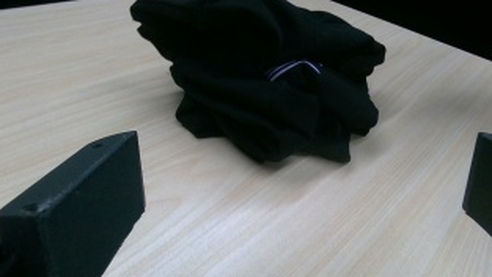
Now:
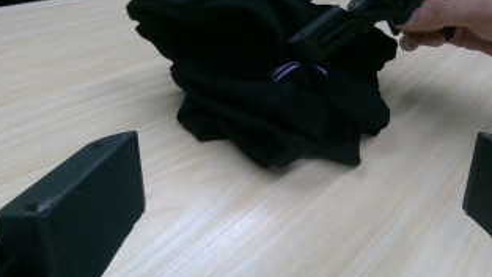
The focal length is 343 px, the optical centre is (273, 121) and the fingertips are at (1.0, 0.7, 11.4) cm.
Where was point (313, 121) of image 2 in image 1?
[306, 119]
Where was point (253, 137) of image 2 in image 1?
[249, 134]
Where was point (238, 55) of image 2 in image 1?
[235, 56]
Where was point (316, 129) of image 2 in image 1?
[309, 127]
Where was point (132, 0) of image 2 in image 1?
[135, 3]
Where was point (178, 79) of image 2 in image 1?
[178, 78]
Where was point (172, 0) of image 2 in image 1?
[174, 3]
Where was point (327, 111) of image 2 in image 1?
[320, 109]
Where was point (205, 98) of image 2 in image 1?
[203, 96]
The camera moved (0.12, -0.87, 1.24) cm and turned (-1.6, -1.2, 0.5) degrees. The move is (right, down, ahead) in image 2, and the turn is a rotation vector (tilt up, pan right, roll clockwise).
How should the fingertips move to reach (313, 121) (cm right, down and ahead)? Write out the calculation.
Match in image 1: (306, 119)
Lens distortion: small, but the parallax is too slight for a reliable depth
Estimated depth ≈ 21.6 cm
Right of the camera = (x - centre x) · depth / focal length = (313 - 273) · 21.6 / 343 = 2.5 cm
Down from the camera = (y - centre y) · depth / focal length = (121 - 121) · 21.6 / 343 = 0.0 cm
Offset = (right, down, depth) - fingertips = (2.5, 0.0, 21.6) - (1.0, 0.7, 11.4) = (1.5, -0.7, 10.2) cm
Would closing now pinch that exact spot? no
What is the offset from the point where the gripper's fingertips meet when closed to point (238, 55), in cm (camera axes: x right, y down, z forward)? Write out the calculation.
Match in image 1: (235, 56)
Lens distortion: small
Corrected for the turn = (235, 56) rotated by (1.6, 1.2, -0.5) degrees = (241, 46)
Parallax in y = 46 - 55 = -9 px, too small to triangulate
Estimated depth ≈ 22.5 cm
Right of the camera = (x - centre x) · depth / focal length = (238 - 273) · 22.5 / 343 = -2.3 cm
Down from the camera = (y - centre y) · depth / focal length = (55 - 121) · 22.5 / 343 = -4.3 cm
Offset = (right, down, depth) - fingertips = (-2.3, -4.3, 22.5) - (1.0, 0.7, 11.4) = (-3.3, -5.0, 11.1) cm
Would closing now pinch that exact spot? no
